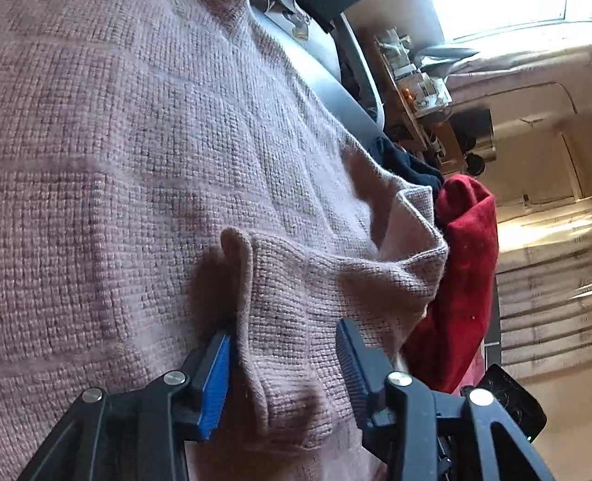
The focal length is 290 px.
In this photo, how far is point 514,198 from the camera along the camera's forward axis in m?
2.31

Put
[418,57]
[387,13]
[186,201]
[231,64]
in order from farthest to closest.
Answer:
1. [418,57]
2. [387,13]
3. [231,64]
4. [186,201]

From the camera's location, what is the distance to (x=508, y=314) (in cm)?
238.5

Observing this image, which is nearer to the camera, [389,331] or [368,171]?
[389,331]

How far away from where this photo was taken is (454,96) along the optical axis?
1.38m

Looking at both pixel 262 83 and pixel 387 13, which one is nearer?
pixel 262 83

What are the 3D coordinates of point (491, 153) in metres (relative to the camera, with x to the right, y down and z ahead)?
(1.976, -0.881, 2.251)

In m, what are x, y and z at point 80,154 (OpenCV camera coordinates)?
(-0.080, -0.033, 0.079)

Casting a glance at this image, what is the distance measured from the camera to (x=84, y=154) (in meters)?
0.08

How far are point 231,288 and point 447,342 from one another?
271 mm

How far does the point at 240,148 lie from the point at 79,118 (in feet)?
0.30

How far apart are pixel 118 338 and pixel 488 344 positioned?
3.44m

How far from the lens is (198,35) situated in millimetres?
135

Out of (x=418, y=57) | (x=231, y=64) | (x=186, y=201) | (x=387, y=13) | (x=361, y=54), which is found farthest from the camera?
(x=418, y=57)

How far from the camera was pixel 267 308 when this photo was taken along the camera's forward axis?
0.12 meters

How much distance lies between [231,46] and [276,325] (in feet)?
0.59

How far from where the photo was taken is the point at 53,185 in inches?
2.80

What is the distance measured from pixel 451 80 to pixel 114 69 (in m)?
1.78

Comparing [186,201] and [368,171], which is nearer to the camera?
[186,201]

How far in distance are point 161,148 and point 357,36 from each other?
4.689 ft

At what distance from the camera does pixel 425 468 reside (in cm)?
4.2

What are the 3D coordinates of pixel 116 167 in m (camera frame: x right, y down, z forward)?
(-0.070, -0.029, 0.092)

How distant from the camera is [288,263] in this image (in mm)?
131
